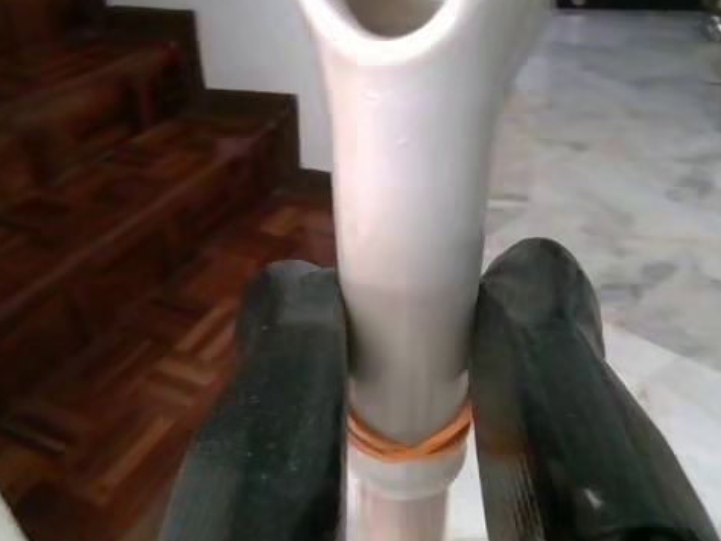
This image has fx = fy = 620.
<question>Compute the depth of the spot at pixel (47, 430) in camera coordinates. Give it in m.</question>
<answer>Maybe 0.83 metres.</answer>
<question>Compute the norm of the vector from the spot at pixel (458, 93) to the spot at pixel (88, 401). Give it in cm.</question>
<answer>Straight line: 90 centimetres.</answer>
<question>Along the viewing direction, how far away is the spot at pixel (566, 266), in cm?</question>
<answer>I'd estimate 11 centimetres.</answer>
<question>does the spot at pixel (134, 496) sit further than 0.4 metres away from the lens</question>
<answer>Yes</answer>
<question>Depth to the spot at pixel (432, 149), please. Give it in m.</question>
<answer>0.07 metres.</answer>
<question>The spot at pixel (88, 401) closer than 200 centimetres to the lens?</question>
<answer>Yes</answer>
